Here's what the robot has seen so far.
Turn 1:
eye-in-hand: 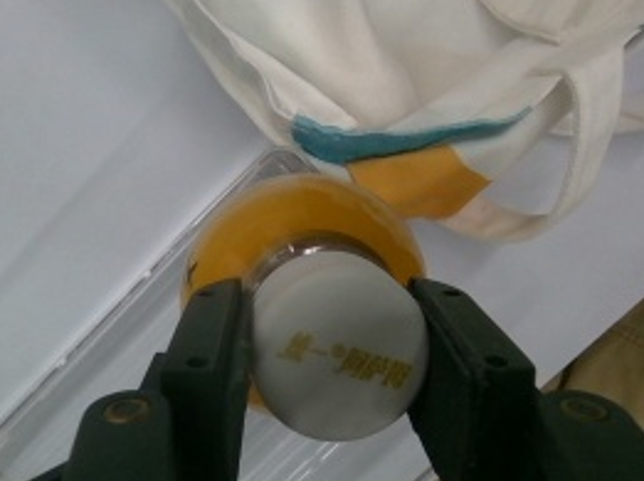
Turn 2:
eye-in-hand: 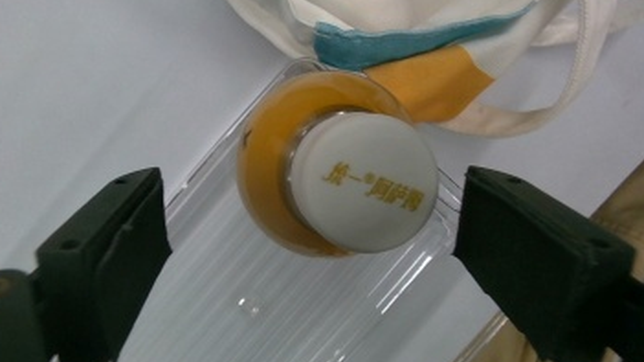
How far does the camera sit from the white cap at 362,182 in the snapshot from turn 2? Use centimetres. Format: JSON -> {"answer_cm": 8.3}
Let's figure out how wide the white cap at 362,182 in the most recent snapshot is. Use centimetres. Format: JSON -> {"answer_cm": 3.2}
